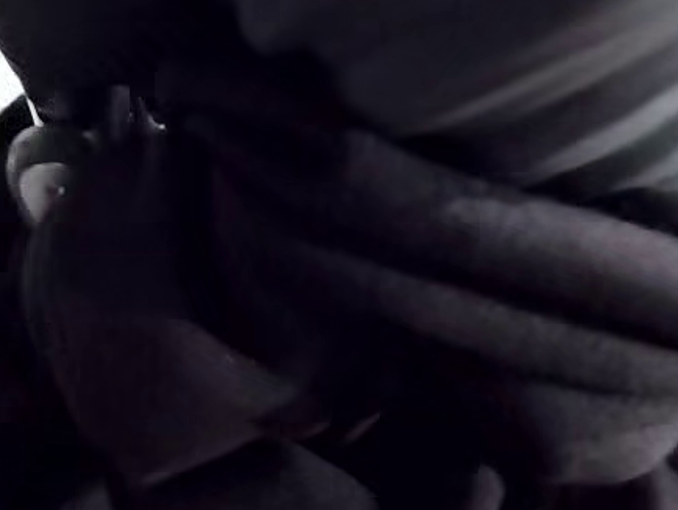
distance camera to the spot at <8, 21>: 7.4 cm
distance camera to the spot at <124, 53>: 7.5 cm
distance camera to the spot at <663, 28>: 5.5 cm
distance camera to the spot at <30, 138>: 9.0 cm
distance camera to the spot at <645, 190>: 7.1 cm
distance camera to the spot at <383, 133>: 6.6 cm
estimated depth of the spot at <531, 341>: 6.5 cm
